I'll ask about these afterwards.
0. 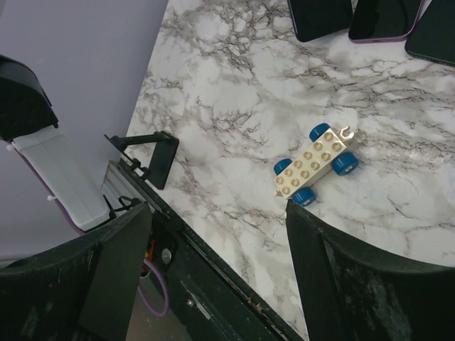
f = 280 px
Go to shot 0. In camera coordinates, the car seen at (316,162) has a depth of 32 centimetres.
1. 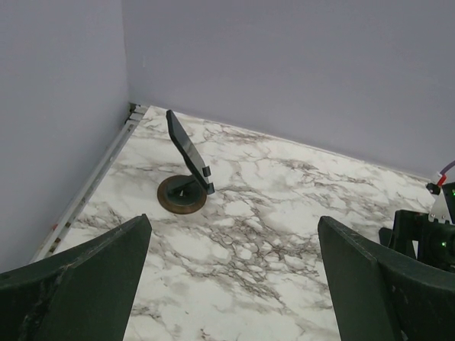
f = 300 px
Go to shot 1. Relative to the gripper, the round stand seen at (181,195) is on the left.
